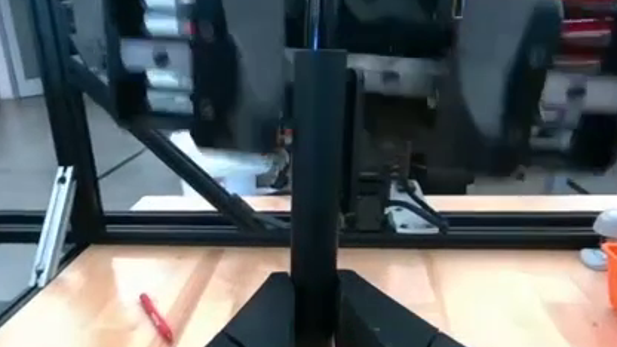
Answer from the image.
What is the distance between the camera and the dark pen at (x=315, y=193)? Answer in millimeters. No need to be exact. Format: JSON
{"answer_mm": 92}
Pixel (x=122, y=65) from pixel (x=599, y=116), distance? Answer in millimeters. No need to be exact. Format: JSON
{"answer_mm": 163}
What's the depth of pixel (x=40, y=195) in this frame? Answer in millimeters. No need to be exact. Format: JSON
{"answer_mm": 2658}
